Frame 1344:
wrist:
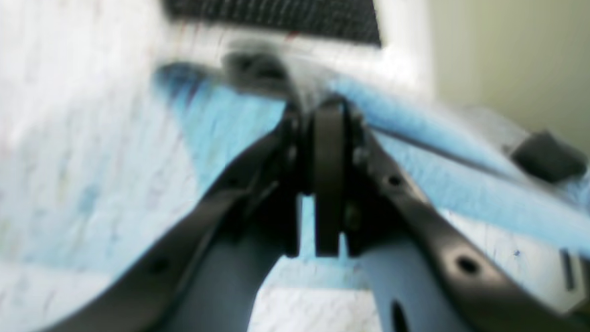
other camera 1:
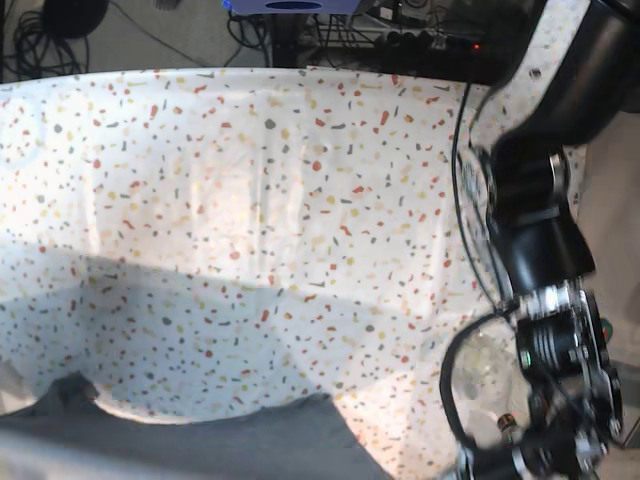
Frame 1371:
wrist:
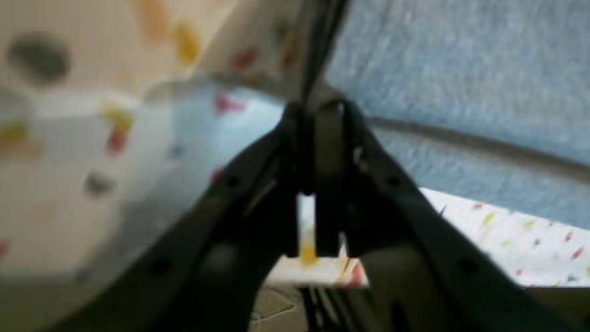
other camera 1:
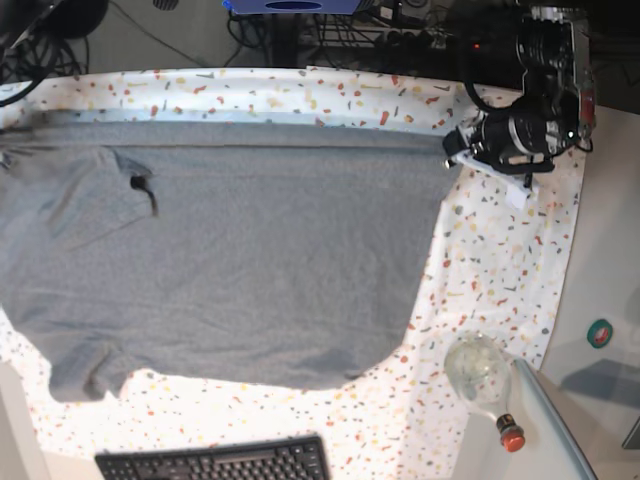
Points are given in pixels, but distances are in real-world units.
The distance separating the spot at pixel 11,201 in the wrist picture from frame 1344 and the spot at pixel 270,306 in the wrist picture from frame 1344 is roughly 11.3 inches.
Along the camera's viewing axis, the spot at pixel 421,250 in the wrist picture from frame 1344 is 2.6 inches out.
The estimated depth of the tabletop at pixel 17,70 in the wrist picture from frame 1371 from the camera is 4.4 inches.
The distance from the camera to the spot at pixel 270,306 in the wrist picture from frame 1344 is 17.9 inches.
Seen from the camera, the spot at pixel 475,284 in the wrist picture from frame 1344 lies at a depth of 2.3 inches.
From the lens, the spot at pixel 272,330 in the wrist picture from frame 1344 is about 17.8 inches away.
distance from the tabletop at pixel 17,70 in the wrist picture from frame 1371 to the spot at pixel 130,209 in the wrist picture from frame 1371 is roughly 2.4 inches
